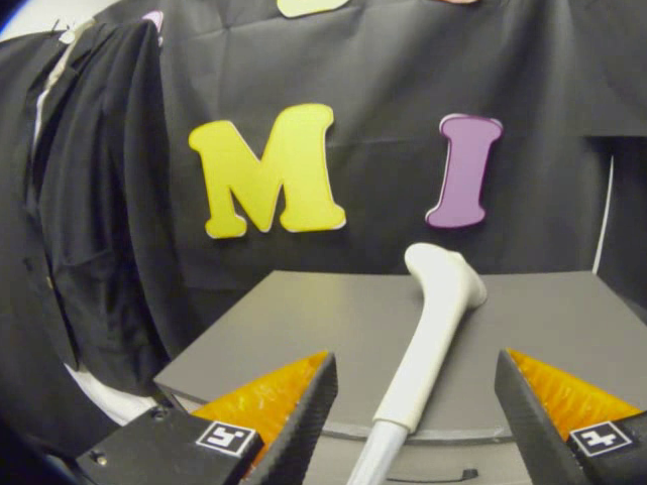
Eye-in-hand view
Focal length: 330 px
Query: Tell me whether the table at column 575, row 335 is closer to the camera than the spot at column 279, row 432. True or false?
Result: false
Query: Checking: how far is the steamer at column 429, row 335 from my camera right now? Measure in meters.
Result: 0.247 m
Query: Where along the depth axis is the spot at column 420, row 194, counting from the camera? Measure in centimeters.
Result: 67.3 cm
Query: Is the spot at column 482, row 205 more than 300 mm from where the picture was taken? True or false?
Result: true
